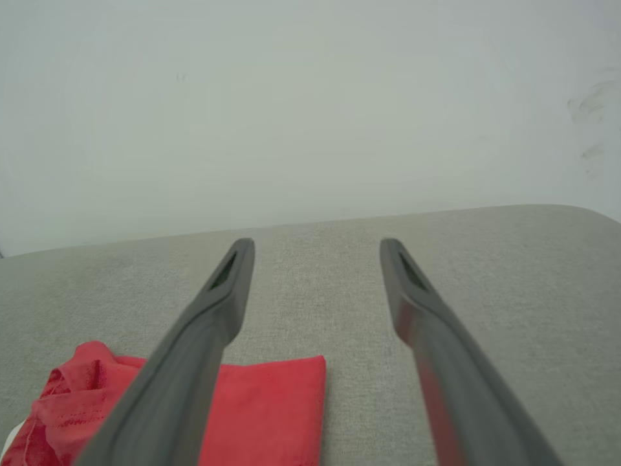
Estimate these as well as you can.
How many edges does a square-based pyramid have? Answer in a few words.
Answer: Eight edges.
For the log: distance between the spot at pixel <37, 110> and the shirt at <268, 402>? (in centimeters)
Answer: 79.7 cm.
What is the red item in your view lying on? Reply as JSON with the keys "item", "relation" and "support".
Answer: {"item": "red fabric", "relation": "on", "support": "grey surface"}
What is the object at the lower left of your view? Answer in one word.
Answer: Cloth
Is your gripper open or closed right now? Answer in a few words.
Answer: It is open.
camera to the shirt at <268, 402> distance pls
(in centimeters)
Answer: 21.2 cm.
